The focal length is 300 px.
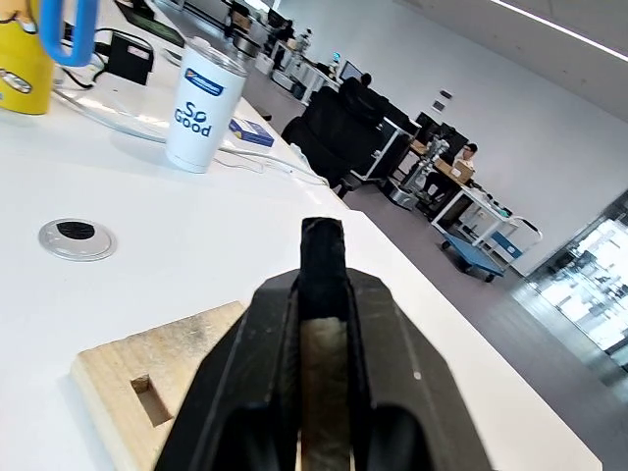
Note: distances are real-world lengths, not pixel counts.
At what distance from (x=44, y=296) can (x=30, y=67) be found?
0.311 m

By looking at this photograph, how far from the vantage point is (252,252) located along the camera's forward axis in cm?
41.1

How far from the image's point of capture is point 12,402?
172 mm

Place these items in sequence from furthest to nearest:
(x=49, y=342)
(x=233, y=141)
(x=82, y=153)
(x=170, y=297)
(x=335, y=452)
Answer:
(x=233, y=141) → (x=82, y=153) → (x=170, y=297) → (x=49, y=342) → (x=335, y=452)

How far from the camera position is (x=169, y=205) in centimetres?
39.0

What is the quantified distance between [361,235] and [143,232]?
0.445 m

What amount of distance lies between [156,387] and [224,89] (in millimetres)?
387

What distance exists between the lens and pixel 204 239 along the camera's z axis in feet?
1.234

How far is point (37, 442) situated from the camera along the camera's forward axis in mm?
165

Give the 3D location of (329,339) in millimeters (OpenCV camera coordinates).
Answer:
(2, 21, 76)

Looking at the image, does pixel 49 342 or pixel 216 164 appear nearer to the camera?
pixel 49 342

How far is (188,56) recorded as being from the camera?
0.398 m

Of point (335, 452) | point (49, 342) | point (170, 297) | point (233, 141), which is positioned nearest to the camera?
point (335, 452)

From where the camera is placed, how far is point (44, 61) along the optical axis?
35.0 centimetres

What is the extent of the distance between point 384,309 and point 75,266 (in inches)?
11.63

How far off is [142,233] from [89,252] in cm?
6.3

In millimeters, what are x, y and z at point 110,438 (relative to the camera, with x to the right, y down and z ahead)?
(-124, 107, 175)

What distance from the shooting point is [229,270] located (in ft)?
1.179

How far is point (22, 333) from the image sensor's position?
0.662 ft

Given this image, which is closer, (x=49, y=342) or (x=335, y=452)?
(x=335, y=452)

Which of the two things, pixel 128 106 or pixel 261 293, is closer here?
pixel 261 293

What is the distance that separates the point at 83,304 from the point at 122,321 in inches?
1.22

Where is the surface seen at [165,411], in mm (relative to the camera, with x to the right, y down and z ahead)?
(-102, 101, 195)
